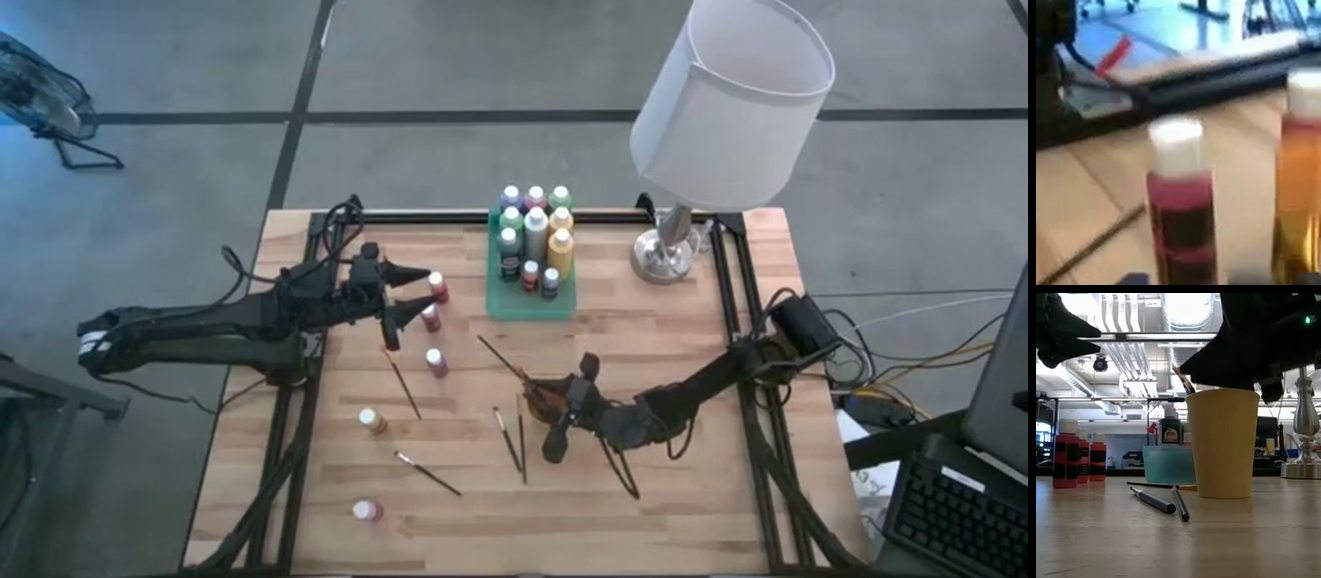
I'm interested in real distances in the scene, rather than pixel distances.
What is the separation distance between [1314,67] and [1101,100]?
235 millimetres

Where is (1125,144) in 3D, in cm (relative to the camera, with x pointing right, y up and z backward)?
(-4.7, -0.2, -53.3)

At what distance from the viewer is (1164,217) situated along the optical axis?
0.300m

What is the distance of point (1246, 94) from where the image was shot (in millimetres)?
614

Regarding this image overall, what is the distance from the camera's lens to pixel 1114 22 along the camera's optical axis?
465.0cm

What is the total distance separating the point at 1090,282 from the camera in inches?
13.70

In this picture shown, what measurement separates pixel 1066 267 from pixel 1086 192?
0.099 m

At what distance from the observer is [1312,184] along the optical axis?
114 millimetres

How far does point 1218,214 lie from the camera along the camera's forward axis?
409mm

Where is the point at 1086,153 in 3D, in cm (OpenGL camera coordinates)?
(-8.0, -1.0, -51.9)

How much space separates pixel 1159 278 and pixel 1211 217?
0.048 meters

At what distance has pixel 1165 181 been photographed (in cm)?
29.3

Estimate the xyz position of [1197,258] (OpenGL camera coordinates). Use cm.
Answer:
(0.9, -6.1, -30.8)

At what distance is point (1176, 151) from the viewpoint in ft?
0.945

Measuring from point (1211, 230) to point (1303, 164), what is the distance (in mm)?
198

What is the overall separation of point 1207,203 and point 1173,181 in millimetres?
23

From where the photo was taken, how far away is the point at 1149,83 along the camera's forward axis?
2.026 feet
